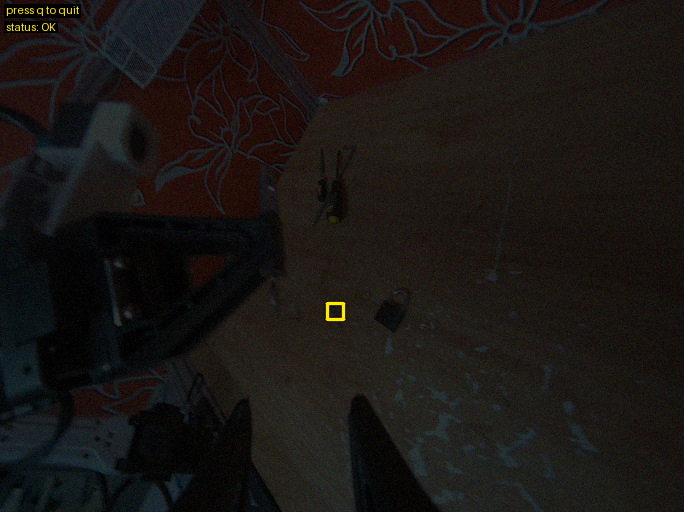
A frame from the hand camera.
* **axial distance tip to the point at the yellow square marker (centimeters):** 29.5
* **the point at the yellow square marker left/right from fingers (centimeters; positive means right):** 5.5
